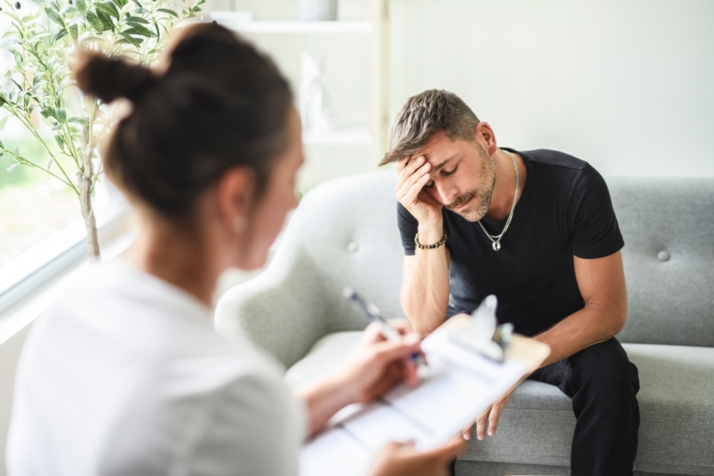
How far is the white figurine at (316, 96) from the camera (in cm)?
220.5
